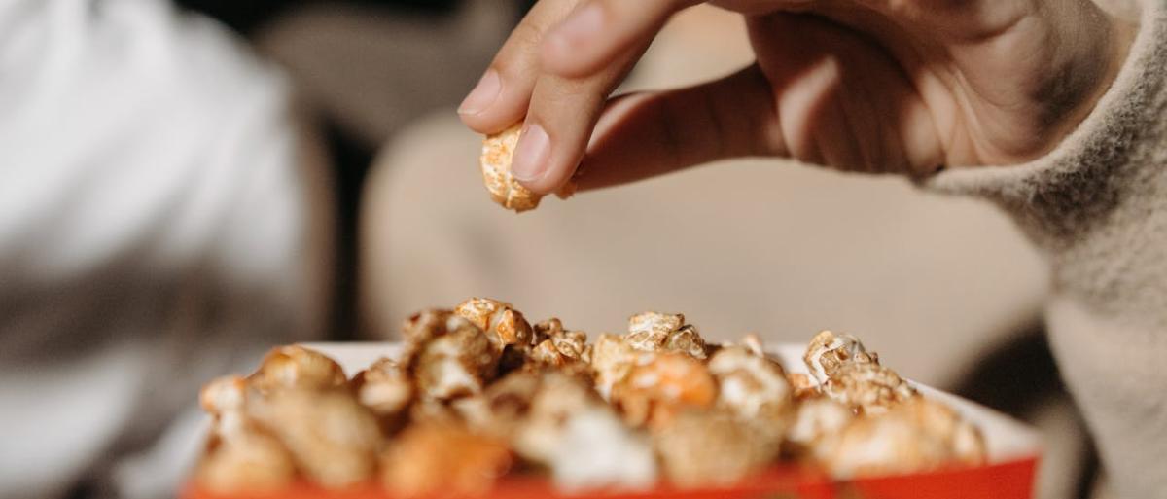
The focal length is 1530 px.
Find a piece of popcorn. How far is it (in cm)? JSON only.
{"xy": [903, 442], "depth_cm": 26.9}
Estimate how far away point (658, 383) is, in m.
0.294
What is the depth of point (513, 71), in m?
0.392
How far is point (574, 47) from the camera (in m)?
0.360
